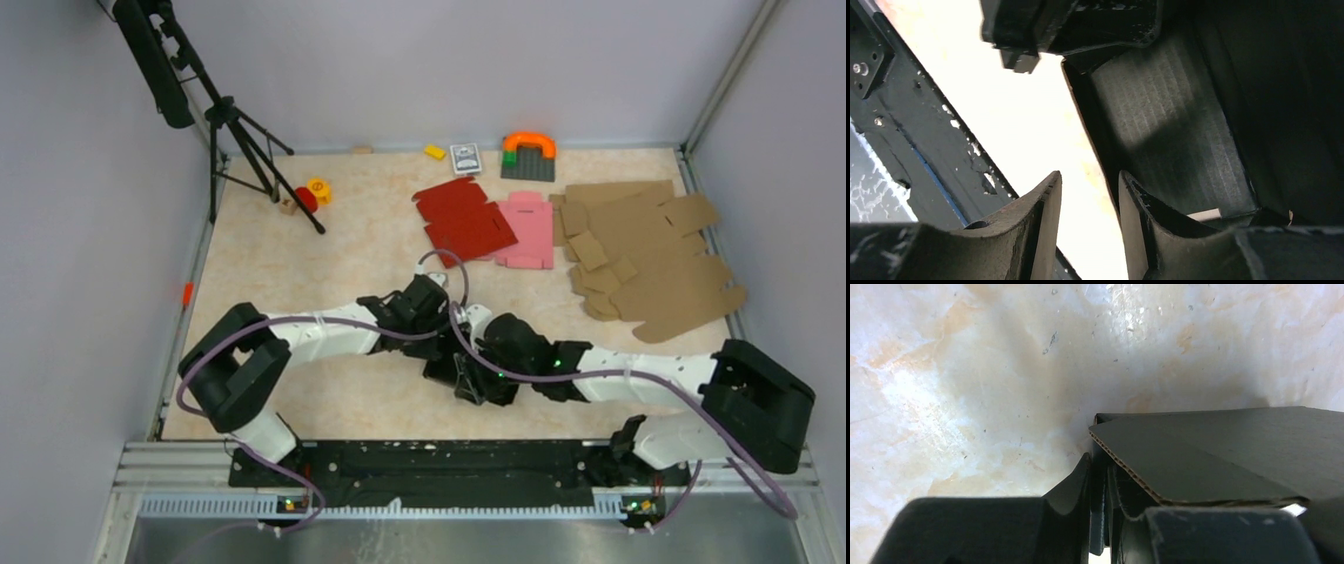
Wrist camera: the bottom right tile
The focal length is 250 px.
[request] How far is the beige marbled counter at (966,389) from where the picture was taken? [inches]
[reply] 4.7 inches
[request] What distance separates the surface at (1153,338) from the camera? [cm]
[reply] 13.3 centimeters
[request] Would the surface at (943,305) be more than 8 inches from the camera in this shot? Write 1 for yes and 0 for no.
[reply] 0
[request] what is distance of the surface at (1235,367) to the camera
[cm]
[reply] 15.3 centimeters
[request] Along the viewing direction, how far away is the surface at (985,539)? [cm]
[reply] 3.0 centimeters
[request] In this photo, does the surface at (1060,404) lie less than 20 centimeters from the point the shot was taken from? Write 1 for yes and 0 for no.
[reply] 1
